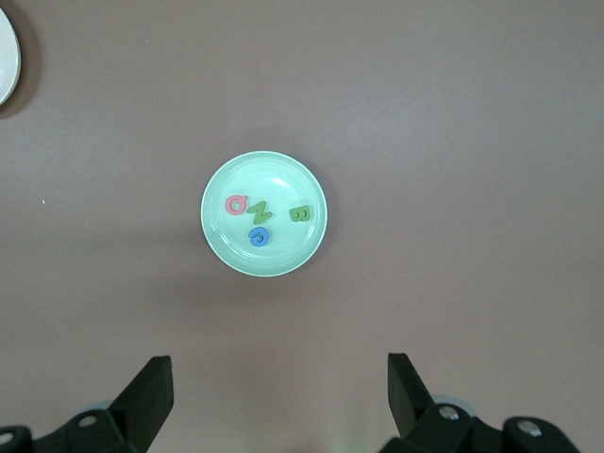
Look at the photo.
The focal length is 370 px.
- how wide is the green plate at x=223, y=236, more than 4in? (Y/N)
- Y
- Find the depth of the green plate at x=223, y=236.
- approx. 23in
